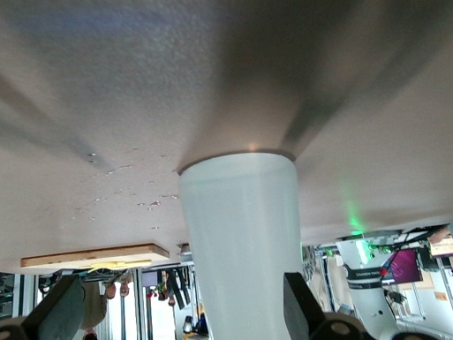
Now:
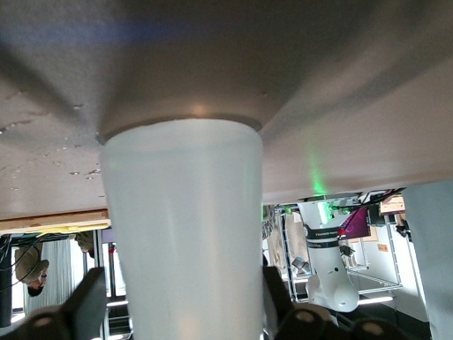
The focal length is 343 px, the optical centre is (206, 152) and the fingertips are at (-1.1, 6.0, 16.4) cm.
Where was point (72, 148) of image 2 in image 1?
[148, 183]
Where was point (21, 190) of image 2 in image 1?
[93, 221]
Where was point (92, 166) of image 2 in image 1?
[155, 198]
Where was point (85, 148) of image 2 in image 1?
[158, 182]
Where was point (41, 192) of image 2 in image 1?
[107, 224]
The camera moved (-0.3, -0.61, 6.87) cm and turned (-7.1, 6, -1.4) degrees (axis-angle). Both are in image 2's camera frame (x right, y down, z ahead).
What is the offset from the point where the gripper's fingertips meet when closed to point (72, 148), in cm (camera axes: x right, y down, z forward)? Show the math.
Match in image 1: (148, 183)
Lens distortion: small
Corrected for the turn = (148, 183) rotated by (7.1, -6, 1.4) degrees = (110, 139)
Shift in x = 110 - 72 = 38 px
Pixels from centre = 110 - 206 = -96 px
Depth = (focal length * move right - pixels from centre * move ahead) / shift = (343 * (-0.3) - (-96) * 6.87) / 38 = (-102.9 - (-659.52)) / 38 = 556.62 / 38 = 14.6 cm
Right of the camera = (x - centre x) * depth / focal length = (72 - 206) * 14.6 / 343 = -5.7 cm
Down from the camera = (y - centre y) * depth / focal length = (148 - 152) * 14.6 / 343 = -0.2 cm
From the fingertips = (right, down, depth) - fingertips = (-5.7, -0.2, 14.6) - (-1.1, 6.0, 16.4) = (-4.6, -6.2, -1.8) cm
Between the fingers? no
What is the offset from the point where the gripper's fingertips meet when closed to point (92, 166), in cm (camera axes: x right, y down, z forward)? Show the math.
Match in image 1: (155, 198)
Lens distortion: small
Corrected for the turn = (155, 198) rotated by (7.1, -6, 1.4) degrees = (118, 154)
Shift in x = 118 - 92 = 26 px
Pixels from centre = 118 - 206 = -88 px
Depth = (focal length * move right - pixels from centre * move ahead) / shift = (343 * (-0.3) - (-88) * 6.87) / 26 = (-102.9 - (-604.56)) / 26 = 501.66 / 26 = 19.3 cm
Right of the camera = (x - centre x) * depth / focal length = (92 - 206) * 19.3 / 343 = -6.4 cm
Down from the camera = (y - centre y) * depth / focal length = (166 - 152) * 19.3 / 343 = 0.8 cm
From the fingertips = (right, down, depth) - fingertips = (-6.4, 0.8, 19.3) - (-1.1, 6.0, 16.4) = (-5.3, -5.2, 2.9) cm
Between the fingers? no
